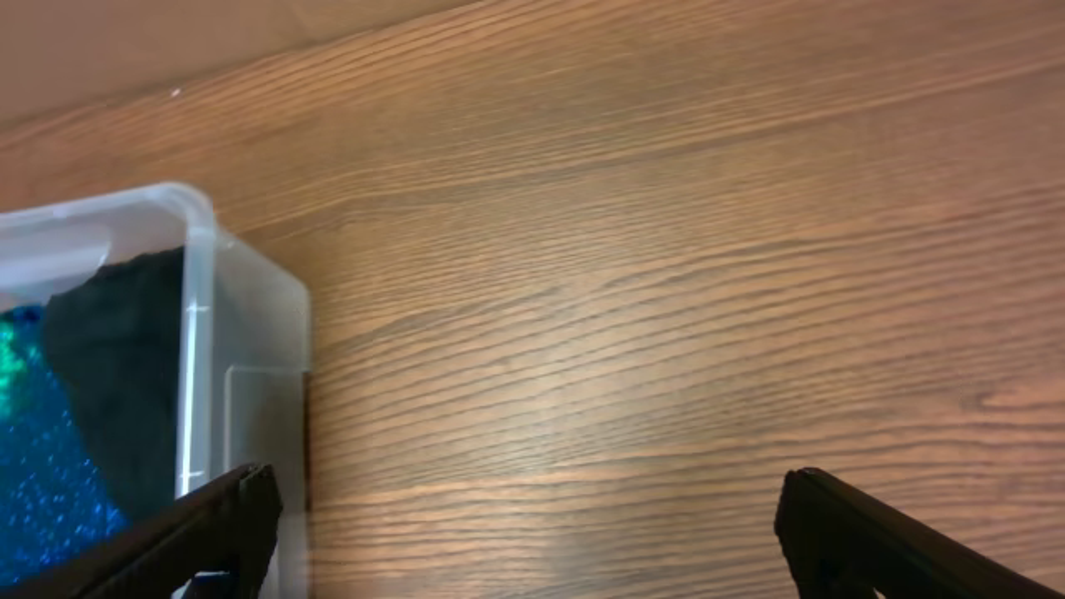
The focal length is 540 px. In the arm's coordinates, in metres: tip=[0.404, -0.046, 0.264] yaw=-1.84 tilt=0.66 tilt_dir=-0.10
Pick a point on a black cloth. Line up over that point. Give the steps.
Black cloth: at (112, 321)
Spot straight below the gripper: (582, 438)
Error right in the picture ≈ -0.269 m
Error up in the picture ≈ 0.066 m
Picture right, in the arm's axes = (cos(yaw), sin(yaw)) = (cos(-1.84), sin(-1.84)) = (-0.266, -0.964)
Picture up, in the arm's axes = (-sin(yaw), cos(yaw)) = (0.964, -0.266)
Move = error right × picture right + error up × picture up = -0.269 × (-0.266, -0.964) + 0.066 × (0.964, -0.266) = (0.135, 0.242) m
Goal = tip + move = (0.404, -0.046) + (0.135, 0.242) = (0.539, 0.196) m
Length of the move = √(0.135² + 0.242²) = 0.277 m
Already lined up (within 0.02 m)? 0.277 ≥ 0.02, so no
